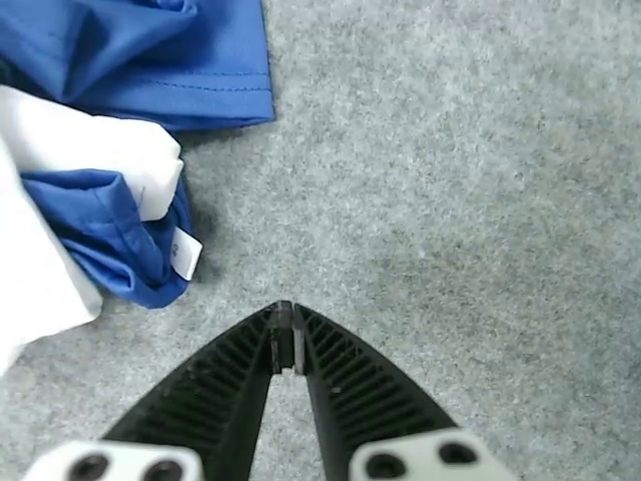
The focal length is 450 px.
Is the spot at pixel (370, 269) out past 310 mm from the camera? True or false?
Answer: False.
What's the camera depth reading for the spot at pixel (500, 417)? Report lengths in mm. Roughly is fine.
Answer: Roughly 182 mm.
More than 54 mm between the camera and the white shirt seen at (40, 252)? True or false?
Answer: True.
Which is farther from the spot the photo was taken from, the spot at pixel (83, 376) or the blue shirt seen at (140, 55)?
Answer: The spot at pixel (83, 376).
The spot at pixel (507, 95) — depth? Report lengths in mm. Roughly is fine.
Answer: Roughly 175 mm.
